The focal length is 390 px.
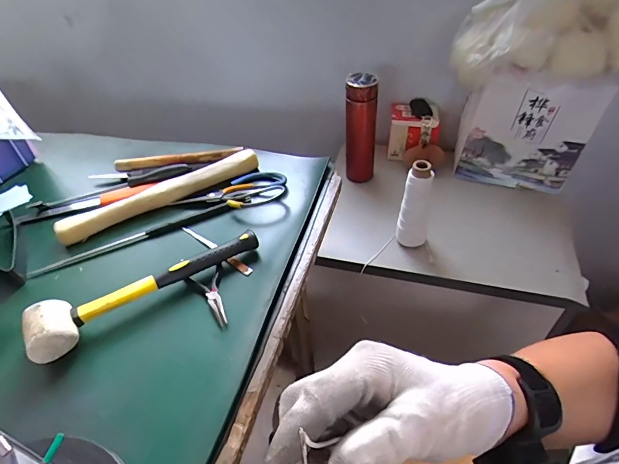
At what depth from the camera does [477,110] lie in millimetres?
902

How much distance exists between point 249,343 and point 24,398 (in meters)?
0.240

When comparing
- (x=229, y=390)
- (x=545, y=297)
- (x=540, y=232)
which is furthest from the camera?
(x=540, y=232)

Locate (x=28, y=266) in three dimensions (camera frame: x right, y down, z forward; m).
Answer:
(-0.402, 0.050, 0.563)

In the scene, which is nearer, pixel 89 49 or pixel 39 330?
pixel 39 330

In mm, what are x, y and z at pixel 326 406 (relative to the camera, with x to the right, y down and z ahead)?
(8, 86, 195)

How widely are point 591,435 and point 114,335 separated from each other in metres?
0.475

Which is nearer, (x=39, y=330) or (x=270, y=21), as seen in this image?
(x=39, y=330)

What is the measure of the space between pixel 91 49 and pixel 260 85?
1.614 feet

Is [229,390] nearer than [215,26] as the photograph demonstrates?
Yes

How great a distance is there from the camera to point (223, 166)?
26.63 inches

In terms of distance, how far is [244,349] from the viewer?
0.436 meters

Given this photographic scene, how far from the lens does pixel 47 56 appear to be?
3.769ft

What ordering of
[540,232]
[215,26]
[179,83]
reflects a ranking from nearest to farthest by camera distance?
1. [540,232]
2. [215,26]
3. [179,83]

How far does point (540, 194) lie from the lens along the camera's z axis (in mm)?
912

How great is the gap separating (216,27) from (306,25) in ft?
0.888

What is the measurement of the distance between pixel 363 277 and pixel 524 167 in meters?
0.451

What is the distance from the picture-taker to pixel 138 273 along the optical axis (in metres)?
0.554

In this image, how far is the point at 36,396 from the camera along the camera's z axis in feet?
1.372

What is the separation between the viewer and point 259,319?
456 millimetres

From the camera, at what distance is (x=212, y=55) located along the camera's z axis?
3.799 ft

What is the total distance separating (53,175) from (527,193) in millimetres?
1016

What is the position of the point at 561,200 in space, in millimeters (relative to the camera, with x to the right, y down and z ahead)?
(592, -73, 925)
